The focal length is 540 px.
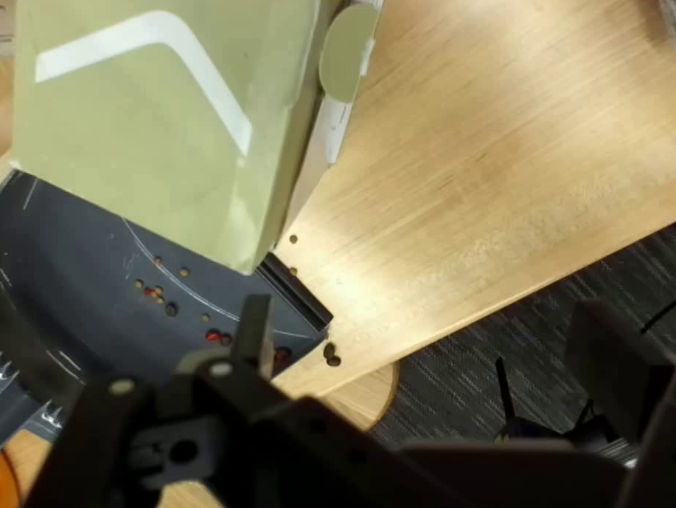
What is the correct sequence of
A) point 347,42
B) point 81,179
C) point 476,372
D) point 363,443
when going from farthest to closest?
point 476,372 > point 81,179 > point 347,42 > point 363,443

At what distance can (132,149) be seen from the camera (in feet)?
0.647

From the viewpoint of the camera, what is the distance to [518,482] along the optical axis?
87 millimetres

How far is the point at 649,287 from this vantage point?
1.335 meters

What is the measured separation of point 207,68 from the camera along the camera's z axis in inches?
7.12

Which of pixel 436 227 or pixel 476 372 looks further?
pixel 476 372

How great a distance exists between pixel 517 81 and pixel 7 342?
383 mm

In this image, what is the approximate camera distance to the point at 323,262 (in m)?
0.378

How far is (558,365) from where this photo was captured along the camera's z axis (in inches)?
56.38

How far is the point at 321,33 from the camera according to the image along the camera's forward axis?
17.0 cm

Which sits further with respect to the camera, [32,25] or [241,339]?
[32,25]

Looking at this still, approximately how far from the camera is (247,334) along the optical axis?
0.422 ft

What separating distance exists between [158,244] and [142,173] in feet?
0.692

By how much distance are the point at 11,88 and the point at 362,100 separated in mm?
245

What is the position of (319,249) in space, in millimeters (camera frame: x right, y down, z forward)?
(-13, -3, 376)

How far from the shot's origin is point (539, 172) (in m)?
0.332

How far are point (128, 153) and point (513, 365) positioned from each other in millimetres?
1412

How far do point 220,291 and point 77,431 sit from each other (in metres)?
0.315

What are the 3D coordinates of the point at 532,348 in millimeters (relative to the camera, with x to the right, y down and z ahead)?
(510, 247, 1431)

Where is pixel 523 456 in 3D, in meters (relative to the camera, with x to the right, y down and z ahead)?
(0.032, 0.035, 0.093)

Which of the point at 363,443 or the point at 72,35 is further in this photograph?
the point at 72,35

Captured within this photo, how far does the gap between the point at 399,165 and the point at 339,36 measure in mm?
178

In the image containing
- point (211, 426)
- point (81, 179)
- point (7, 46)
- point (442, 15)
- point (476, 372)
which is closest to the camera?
point (211, 426)
